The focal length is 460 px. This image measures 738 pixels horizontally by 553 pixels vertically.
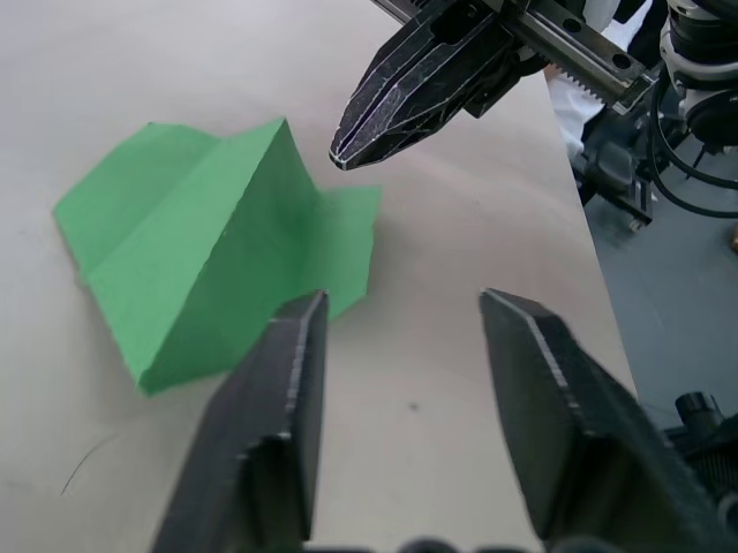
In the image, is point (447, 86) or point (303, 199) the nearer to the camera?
point (447, 86)

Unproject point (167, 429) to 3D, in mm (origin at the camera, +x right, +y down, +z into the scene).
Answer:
(-60, 47, 137)

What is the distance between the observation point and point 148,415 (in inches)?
5.43

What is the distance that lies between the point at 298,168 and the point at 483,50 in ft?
0.293

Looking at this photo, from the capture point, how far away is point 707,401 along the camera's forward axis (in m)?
0.518

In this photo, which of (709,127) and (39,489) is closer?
(39,489)

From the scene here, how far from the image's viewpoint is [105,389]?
0.456ft

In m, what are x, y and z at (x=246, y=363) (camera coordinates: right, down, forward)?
(-0.018, 0.014, 0.069)

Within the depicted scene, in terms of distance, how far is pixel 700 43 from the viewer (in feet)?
0.872

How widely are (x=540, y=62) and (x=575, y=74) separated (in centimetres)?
2.4

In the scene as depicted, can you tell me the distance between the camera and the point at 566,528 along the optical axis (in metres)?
0.068

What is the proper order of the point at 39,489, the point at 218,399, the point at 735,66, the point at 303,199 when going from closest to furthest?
the point at 218,399, the point at 39,489, the point at 303,199, the point at 735,66

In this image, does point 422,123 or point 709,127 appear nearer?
point 422,123

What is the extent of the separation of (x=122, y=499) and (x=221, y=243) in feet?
0.258

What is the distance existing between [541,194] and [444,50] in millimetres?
207

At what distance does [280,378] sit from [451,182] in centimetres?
25.3

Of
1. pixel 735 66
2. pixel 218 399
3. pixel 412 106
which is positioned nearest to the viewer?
pixel 218 399

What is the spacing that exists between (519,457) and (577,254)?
0.792 feet

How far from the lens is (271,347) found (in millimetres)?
71

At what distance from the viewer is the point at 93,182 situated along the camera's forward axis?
0.192 meters

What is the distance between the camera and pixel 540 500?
0.070 metres

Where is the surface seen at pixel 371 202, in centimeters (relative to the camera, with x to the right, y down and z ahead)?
(0.3, -3.5, 22.6)

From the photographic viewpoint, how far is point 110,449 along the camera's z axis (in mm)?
129
